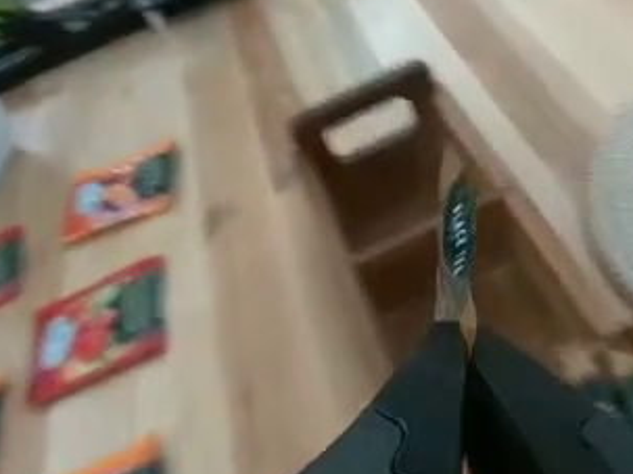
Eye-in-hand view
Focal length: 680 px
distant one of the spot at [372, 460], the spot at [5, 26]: The spot at [5, 26]
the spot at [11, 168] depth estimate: 52 centimeters
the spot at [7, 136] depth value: 53 centimeters
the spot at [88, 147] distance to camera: 50 centimeters
